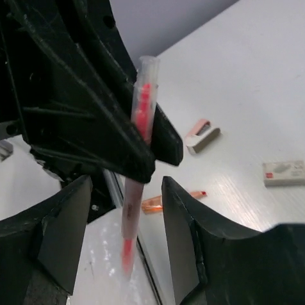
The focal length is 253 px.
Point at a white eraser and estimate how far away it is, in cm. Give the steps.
Position in the image: (286, 171)
Edges: (285, 162), (286, 186)
Apparent span = √((286 - 285)² + (186 - 162)²) = 24 px
True span ≈ 3.4 cm
Depth = focal length × true span / apparent span = 253 × 3.4 / 24 = 35.8 cm
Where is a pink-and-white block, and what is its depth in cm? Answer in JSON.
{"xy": [202, 135], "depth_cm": 44.0}
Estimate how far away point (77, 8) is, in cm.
12.3
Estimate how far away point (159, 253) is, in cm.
39.5
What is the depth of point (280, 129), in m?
0.41
